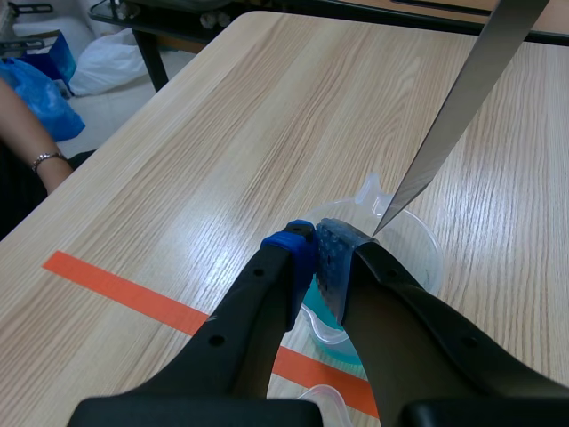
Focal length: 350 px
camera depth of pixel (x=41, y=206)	37.2 cm
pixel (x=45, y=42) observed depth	188.0 cm
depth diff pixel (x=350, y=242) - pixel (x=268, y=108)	-36.0 cm
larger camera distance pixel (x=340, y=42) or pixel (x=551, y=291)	pixel (x=340, y=42)
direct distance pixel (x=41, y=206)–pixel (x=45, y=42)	207.3 cm
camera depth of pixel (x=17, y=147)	55.6 cm
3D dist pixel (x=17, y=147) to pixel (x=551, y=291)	72.6 cm
